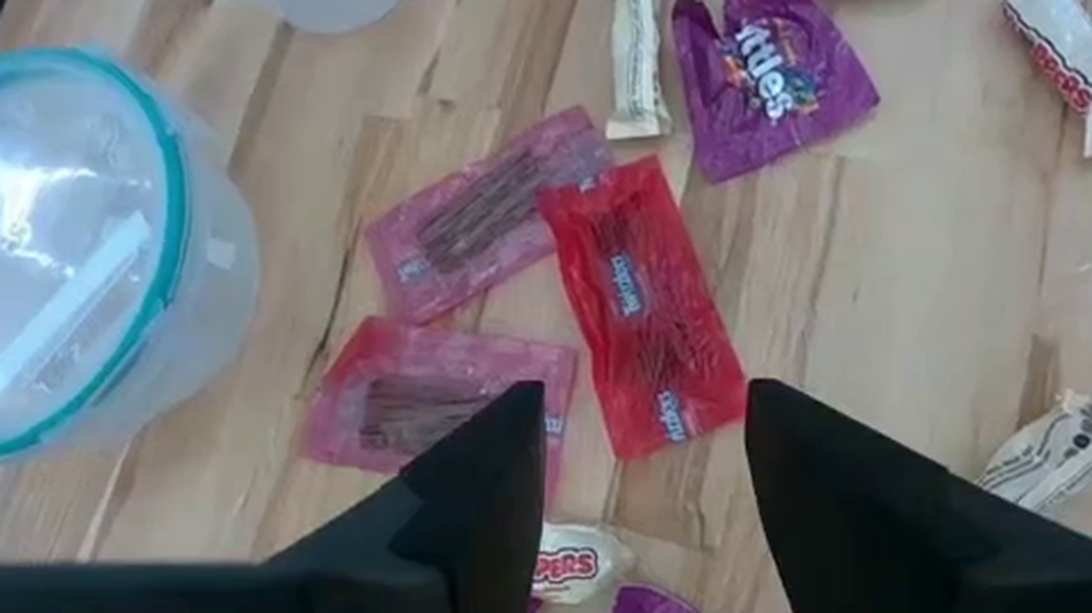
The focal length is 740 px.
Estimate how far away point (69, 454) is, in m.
0.342
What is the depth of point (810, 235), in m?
0.291
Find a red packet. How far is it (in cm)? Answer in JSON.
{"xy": [664, 361], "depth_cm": 28.8}
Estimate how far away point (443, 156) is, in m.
0.334
